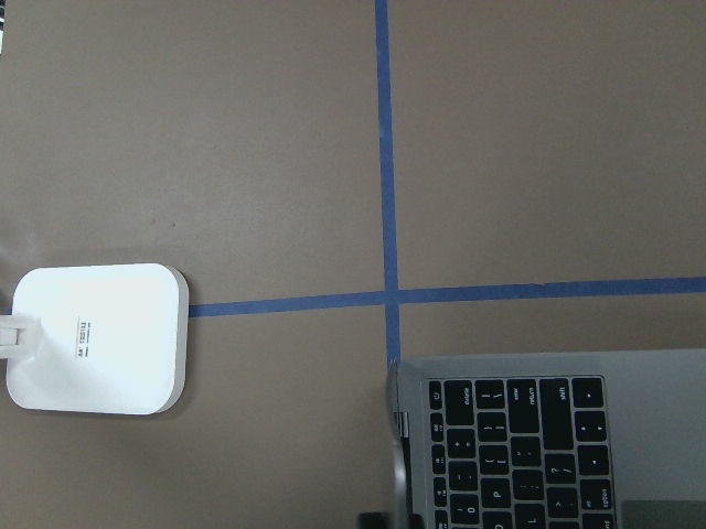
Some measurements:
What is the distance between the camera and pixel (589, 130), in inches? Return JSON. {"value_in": 13.8}
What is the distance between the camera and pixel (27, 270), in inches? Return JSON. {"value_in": 18.6}
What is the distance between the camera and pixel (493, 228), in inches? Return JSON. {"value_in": 14.2}
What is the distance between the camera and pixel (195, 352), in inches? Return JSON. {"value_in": 16.3}
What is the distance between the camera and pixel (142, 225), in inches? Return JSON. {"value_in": 17.6}
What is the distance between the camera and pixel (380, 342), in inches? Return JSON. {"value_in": 14.7}
